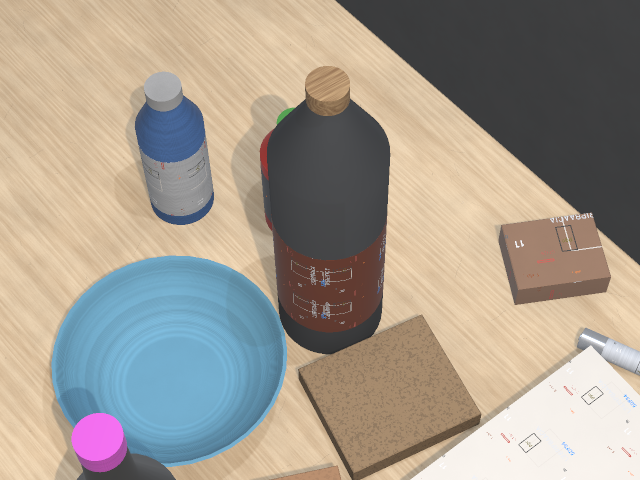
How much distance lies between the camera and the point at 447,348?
117.1cm

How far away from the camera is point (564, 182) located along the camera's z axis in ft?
5.563

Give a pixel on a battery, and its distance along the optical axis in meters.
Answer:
(611, 350), 1.149 meters

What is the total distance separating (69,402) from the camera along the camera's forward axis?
110.8 cm

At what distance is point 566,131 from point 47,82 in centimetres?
62.2

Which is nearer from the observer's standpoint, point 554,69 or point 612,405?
point 612,405

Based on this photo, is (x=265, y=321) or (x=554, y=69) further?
(x=554, y=69)

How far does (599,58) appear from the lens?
1.486 m

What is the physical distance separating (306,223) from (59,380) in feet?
0.848

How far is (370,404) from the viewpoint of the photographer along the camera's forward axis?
1122mm

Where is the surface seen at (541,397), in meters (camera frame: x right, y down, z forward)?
(0.177, 0.126, 1.116)

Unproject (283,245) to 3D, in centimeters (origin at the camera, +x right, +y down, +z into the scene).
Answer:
(-2.7, 0.4, 105.1)

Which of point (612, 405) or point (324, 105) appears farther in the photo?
point (612, 405)

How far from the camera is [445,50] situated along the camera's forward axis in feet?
5.694

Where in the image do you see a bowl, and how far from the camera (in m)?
[172, 357], 1.165 m

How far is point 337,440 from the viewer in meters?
1.106

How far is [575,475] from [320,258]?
26.3 centimetres

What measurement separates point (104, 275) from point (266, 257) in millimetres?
141

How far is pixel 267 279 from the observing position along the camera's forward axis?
120.8 cm
